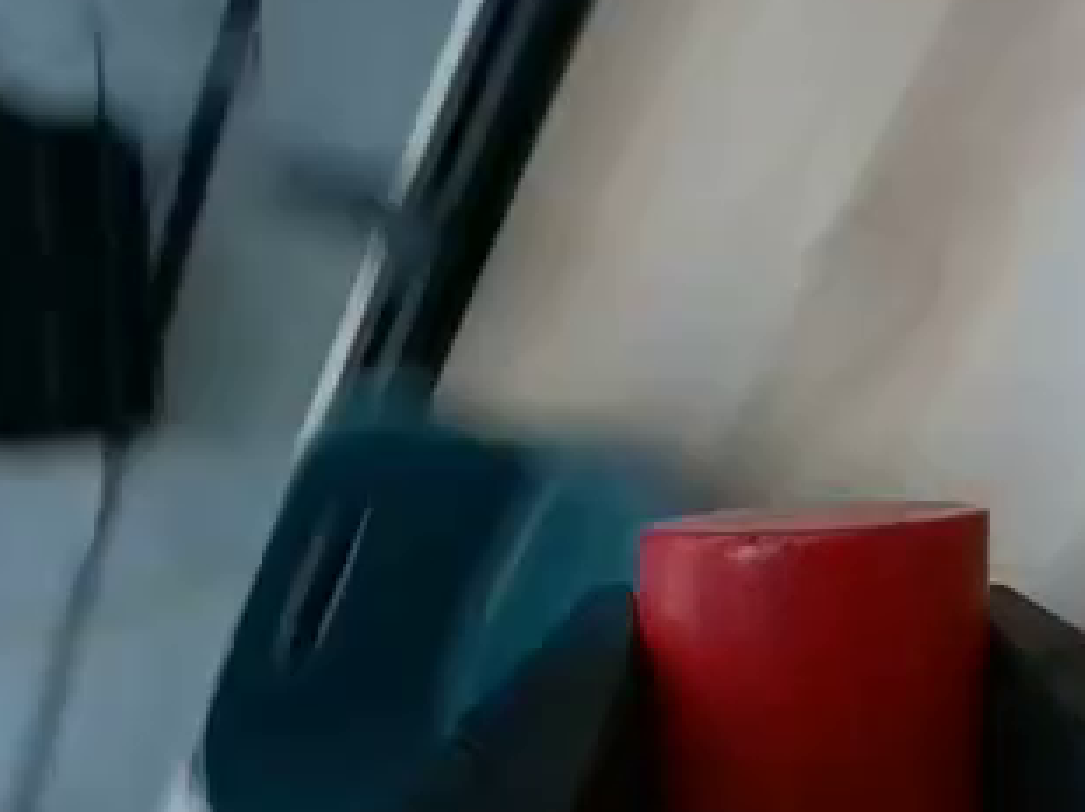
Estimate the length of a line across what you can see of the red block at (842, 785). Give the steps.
Actual size ≈ 2.5 cm
Opposite edges: (658, 784), (976, 787)
Apparent size = √((976 - 658)² + (787 - 784)²) = 318 px
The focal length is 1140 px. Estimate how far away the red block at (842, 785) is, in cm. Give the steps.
Distance from the camera = focal length · actual size / apparent size = 1140 · 2.5 / 318 = 9.0 cm
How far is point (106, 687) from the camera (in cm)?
193.7
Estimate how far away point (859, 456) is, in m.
0.275
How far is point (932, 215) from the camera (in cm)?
26.0
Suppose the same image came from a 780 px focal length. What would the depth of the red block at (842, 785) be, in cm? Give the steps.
Distance from the camera = focal length · actual size / apparent size = 780 · 2.5 / 318 = 6.1 cm
